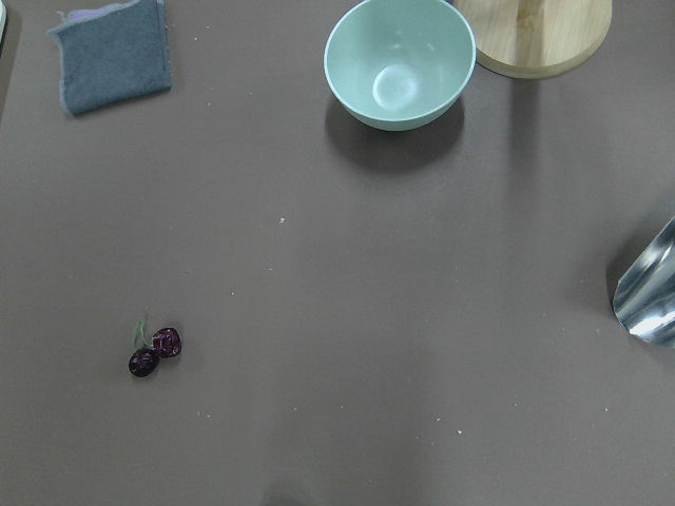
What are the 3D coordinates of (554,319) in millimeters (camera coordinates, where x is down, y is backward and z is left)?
(59, -416, -184)

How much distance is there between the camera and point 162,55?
53.0 centimetres

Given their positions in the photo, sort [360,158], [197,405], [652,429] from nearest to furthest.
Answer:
[652,429]
[197,405]
[360,158]

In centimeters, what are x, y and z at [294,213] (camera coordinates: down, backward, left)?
(-3.7, -47.4, 4.3)

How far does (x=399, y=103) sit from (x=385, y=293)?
18.5cm

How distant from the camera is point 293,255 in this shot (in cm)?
46.4

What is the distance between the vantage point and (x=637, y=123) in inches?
17.59

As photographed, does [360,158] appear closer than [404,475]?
No

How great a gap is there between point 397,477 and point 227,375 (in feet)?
0.56

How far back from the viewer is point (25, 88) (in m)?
0.56

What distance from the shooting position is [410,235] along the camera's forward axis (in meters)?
0.45

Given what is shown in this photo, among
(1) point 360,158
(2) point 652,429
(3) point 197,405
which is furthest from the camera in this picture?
(1) point 360,158

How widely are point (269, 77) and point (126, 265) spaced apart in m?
0.24

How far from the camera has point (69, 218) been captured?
509 millimetres

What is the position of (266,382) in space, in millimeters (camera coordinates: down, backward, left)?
(118, -439, 65)

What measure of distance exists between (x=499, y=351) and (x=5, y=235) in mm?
511

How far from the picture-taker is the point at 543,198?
0.44 meters

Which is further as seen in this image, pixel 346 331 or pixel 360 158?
pixel 360 158

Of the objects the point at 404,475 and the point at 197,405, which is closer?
the point at 404,475

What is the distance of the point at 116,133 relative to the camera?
526mm

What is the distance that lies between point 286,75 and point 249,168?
10.9cm

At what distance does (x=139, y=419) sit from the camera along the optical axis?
0.45m

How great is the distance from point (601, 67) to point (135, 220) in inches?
18.97
